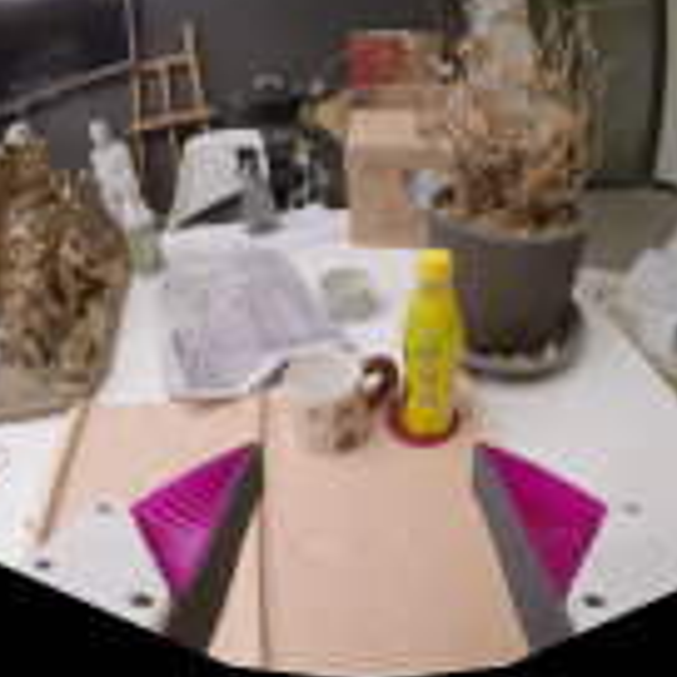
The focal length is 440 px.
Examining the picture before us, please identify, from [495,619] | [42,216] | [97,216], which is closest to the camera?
[495,619]

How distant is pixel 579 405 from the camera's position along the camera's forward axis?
517 millimetres

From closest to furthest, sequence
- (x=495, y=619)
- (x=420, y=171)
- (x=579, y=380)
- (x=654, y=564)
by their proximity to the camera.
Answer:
1. (x=654, y=564)
2. (x=495, y=619)
3. (x=579, y=380)
4. (x=420, y=171)

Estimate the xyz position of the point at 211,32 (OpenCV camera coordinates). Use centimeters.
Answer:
(-74.6, -165.7, 189.6)

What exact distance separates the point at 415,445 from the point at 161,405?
352mm

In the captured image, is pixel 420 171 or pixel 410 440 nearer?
pixel 410 440

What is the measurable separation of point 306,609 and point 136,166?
8.481 feet

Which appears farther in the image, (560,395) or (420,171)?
(420,171)

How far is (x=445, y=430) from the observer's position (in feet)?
1.660

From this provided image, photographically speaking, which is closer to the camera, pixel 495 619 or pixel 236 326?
pixel 495 619

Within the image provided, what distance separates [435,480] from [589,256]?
2428 millimetres

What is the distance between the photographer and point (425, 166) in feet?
2.544

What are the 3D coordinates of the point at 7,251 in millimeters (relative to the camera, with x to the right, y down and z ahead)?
(-598, -131, 594)

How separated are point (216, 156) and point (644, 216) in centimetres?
314.7

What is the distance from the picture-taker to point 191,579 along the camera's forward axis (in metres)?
0.085

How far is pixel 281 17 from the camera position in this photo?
6.276 ft

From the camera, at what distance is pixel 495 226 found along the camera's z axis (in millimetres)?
521

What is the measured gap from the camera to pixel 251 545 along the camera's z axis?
40.1 cm

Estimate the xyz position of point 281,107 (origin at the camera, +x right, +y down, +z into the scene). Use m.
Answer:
(-0.349, -1.312, 2.233)

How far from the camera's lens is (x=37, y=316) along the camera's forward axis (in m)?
0.546

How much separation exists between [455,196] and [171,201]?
230.3 centimetres

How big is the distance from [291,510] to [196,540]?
374 millimetres

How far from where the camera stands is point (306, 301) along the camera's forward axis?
0.731 metres
